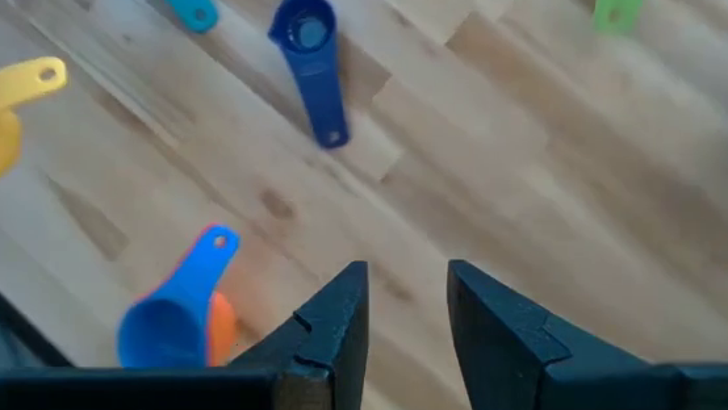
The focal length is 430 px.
Query: Q: distance between point 206,200 and point 673,343? Report lengths in cm.
Result: 41.3
Query: Tell me the distance from the viewpoint to point 273,157. Report lengths in cm.
Result: 38.1
Query: Depth estimate for point 524,41, please. Report lengths in cm.
Result: 34.6
Query: depth of point 673,343
Report lengths in cm.
Result: 33.5
Query: Checking: how far is point 206,200 from my camera right now? Report lengths in cm.
Result: 39.1
Query: How far does point 92,34 sit from point 331,26? Report lengths in cm.
Result: 24.0
Query: Estimate how far point 524,41 lies from point 273,157 in the physical scene. Report lengths in cm.
Result: 23.4
Query: Is point 92,34 out past 20 cm from the camera? Yes or no?
Result: Yes.
